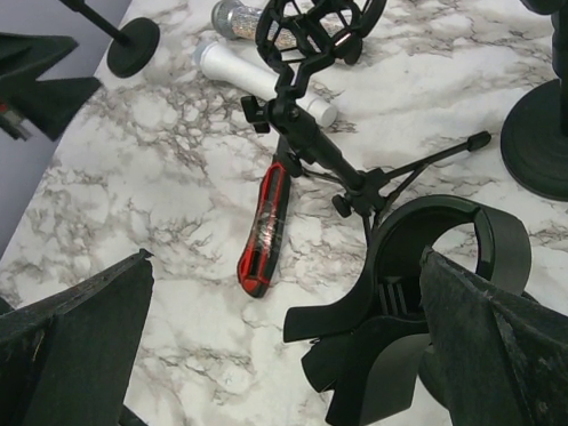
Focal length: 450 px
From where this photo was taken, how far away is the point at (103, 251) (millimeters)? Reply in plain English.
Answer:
From the lens, the point at (103, 251) is about 629 millimeters away.
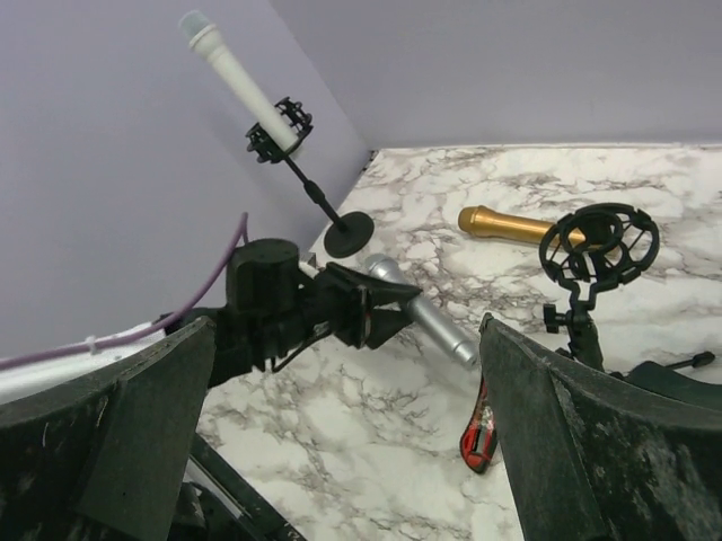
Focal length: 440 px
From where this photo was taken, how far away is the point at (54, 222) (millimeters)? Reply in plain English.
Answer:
From the lens, the point at (54, 222) is about 639 millimeters away.
